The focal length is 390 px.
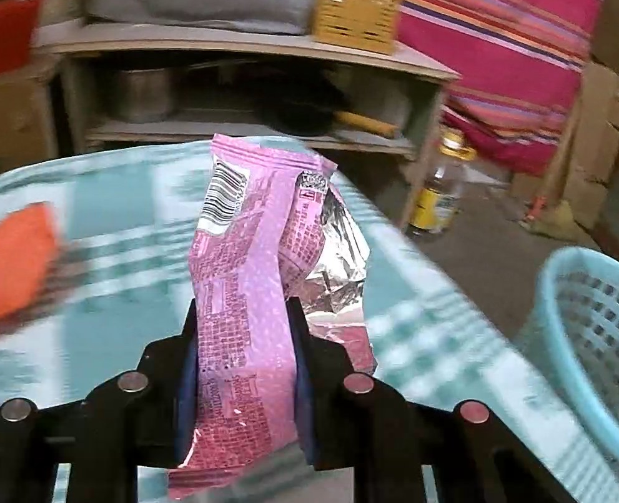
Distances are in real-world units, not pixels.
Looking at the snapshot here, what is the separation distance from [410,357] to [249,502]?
0.416ft

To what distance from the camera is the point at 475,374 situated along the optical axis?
22.2cm

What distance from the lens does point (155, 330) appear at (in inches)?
8.41

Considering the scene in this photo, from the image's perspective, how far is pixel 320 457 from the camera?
0.068 meters

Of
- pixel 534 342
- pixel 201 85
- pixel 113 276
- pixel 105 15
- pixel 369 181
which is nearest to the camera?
pixel 113 276

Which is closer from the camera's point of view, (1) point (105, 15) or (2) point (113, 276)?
(2) point (113, 276)

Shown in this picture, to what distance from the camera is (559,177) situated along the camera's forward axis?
1.379 metres

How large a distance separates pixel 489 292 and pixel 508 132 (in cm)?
62.3

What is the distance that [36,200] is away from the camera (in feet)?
0.871

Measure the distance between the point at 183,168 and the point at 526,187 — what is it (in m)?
1.572

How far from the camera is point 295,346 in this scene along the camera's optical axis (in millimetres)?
100

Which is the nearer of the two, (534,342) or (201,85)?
(534,342)

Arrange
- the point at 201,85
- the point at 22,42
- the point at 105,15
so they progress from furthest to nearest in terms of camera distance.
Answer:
the point at 201,85 → the point at 105,15 → the point at 22,42

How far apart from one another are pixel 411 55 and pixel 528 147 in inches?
35.64

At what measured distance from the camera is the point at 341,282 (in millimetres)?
142

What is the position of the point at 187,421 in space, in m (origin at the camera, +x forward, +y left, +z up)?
(0.074, 0.025, -0.037)

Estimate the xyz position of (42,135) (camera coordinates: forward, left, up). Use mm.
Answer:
(466, 403, 172)

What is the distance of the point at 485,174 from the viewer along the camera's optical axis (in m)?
1.485

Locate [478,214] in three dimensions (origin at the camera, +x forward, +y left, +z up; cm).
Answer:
(137.3, -64.9, 12.6)

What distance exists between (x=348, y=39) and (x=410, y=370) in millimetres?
613

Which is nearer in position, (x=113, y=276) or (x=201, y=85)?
(x=113, y=276)

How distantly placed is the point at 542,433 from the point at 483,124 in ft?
4.092

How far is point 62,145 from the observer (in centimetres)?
59.5
